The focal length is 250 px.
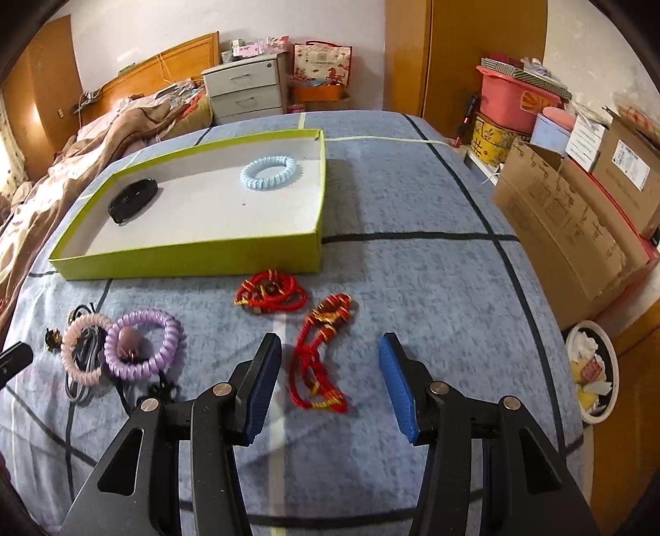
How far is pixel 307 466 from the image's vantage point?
8.8 centimetres

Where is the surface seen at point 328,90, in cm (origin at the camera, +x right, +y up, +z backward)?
(0.1, 108.8, -119.5)

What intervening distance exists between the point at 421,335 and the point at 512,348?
0.06 metres

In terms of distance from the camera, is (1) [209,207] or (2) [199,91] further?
(2) [199,91]

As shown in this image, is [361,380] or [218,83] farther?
[218,83]

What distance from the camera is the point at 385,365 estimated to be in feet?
0.34

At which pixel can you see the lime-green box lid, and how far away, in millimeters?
(194, 252), 129 millimeters

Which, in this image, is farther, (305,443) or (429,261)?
(429,261)

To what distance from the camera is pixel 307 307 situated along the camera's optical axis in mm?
136

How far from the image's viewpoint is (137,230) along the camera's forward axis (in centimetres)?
18.4

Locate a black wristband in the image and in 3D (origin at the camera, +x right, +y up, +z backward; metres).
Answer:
(133,199), at (-0.197, 0.078, -0.191)

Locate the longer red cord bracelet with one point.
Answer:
[306,352]

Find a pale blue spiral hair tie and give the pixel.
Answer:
(269, 171)

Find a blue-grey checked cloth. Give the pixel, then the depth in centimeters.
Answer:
(413, 289), 13.9 centimeters

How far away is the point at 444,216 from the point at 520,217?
0.48m

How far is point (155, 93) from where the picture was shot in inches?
39.44

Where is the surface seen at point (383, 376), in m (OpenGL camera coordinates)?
(0.026, -0.047, -0.111)

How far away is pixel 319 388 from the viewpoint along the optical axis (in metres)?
0.11

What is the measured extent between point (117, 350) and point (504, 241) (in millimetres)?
274

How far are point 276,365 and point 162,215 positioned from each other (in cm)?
18.3

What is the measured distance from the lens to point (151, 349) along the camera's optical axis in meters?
0.12

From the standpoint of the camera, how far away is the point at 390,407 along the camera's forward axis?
102 mm
